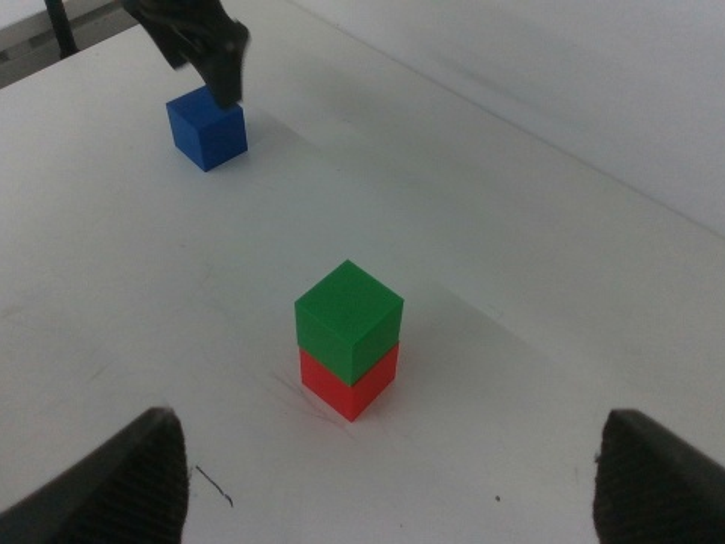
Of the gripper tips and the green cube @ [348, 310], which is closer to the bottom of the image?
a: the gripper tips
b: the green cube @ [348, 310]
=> a
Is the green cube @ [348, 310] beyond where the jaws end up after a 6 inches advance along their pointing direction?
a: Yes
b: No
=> a
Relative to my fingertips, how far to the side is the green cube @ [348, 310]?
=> 0.6 inches left
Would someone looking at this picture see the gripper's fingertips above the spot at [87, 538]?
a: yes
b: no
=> a
